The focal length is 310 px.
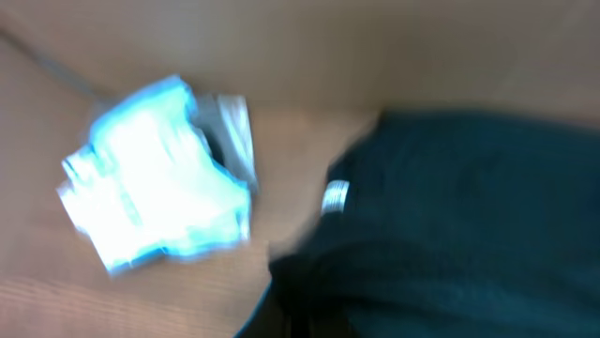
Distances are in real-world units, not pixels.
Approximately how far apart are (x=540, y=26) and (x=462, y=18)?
0.08 meters

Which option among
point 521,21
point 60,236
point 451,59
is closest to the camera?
point 521,21

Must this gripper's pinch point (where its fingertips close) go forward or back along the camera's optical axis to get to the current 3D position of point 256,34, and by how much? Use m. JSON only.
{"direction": "forward", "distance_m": 0.307}

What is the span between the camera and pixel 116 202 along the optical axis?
42.1cm

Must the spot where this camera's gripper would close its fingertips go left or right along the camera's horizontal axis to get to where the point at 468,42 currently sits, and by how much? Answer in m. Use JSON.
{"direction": "right", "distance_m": 0.201}

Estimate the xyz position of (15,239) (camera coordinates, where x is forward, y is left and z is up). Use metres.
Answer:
(0.557, 0.529, -0.129)

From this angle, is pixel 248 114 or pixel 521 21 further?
pixel 248 114

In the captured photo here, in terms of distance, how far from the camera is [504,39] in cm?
35.1

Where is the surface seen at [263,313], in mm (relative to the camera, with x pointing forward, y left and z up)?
(63, 8, -30)

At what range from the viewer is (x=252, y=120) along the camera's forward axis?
0.61m

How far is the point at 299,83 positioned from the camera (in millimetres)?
492

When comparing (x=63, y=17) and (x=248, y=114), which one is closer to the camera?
(x=63, y=17)

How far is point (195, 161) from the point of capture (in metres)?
0.44

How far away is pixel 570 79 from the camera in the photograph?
0.39 meters

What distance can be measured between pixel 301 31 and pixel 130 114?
0.28 meters

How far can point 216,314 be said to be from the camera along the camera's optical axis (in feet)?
1.55

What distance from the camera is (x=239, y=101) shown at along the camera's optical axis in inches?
22.65

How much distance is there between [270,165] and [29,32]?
425 millimetres

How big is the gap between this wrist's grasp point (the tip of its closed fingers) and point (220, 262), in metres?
0.45

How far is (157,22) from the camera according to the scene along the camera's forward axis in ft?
1.33

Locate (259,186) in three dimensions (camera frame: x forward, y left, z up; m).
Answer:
(0.549, 0.077, -0.030)

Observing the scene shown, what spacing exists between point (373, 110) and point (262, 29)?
240mm

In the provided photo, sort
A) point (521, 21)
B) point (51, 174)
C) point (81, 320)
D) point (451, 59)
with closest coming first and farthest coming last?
point (521, 21), point (451, 59), point (81, 320), point (51, 174)

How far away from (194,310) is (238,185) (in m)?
0.21

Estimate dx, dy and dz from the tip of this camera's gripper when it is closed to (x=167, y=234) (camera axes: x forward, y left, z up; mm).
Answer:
(318, 183, -54)

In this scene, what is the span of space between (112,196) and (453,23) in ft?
1.60

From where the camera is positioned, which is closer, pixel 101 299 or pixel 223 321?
pixel 223 321
